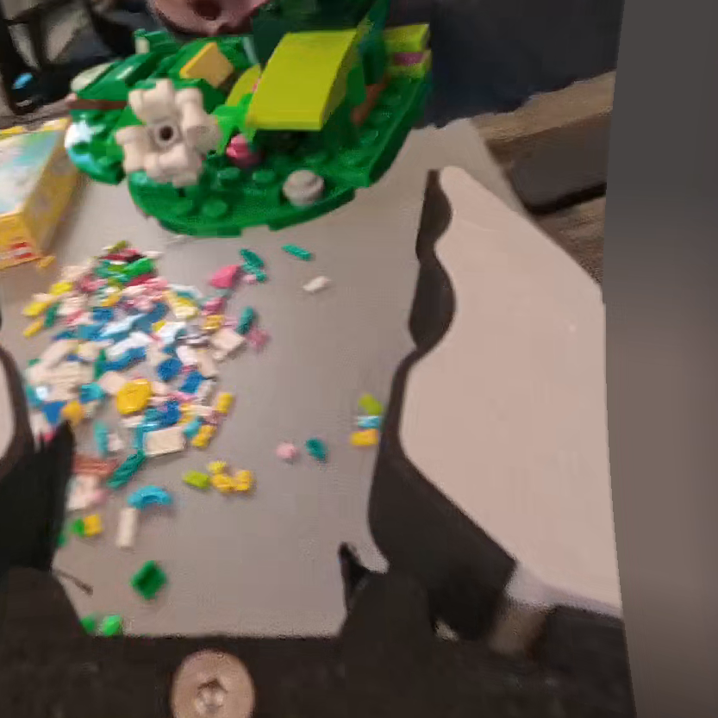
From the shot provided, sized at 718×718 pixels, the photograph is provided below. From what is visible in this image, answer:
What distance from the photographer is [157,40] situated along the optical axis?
0.170 metres

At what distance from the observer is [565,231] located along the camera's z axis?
1.702 m

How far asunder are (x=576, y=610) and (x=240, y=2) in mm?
195

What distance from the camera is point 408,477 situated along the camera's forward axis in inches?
3.04

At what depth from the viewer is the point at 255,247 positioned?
0.632 meters

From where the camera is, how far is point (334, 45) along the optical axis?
5.20 inches

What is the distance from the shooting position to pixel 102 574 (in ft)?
1.367

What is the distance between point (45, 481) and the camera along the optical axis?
0.465 meters

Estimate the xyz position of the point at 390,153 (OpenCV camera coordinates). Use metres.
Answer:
(0.006, -0.043, 0.141)

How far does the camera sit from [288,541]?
1.367 ft

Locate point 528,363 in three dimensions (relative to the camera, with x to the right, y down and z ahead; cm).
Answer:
(1.9, -0.1, 9.1)

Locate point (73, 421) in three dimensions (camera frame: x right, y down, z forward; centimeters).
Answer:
(-21.2, 4.4, 50.0)

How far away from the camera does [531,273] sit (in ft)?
0.342
